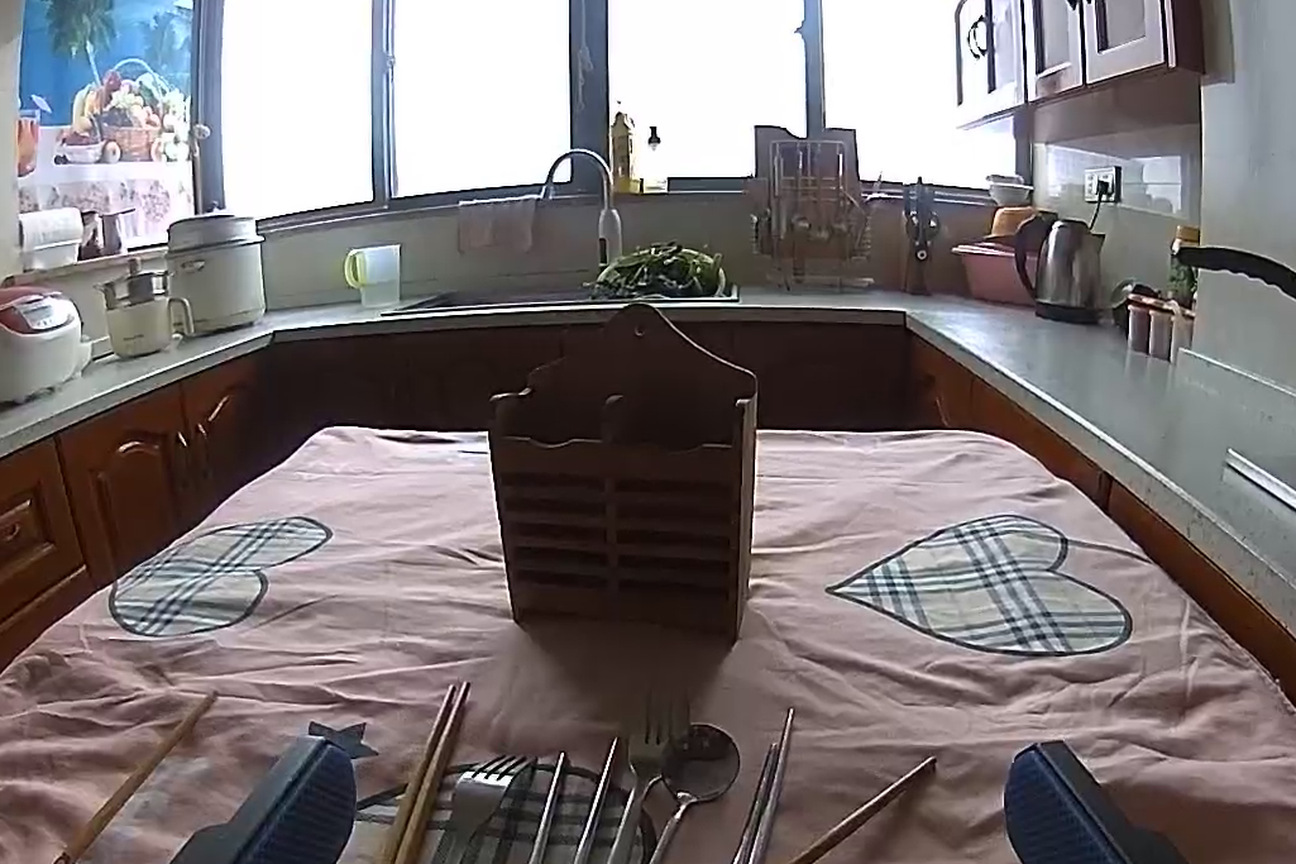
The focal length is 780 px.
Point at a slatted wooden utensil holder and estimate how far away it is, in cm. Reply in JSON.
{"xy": [629, 445], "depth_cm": 42.6}
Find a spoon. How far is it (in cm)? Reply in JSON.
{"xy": [698, 765], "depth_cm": 32.4}
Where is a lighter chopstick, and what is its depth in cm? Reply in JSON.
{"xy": [852, 822], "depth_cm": 29.4}
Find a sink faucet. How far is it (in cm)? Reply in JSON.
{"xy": [607, 218], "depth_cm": 189.7}
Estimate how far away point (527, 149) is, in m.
2.159
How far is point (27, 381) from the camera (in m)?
1.042
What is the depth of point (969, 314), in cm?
153.4
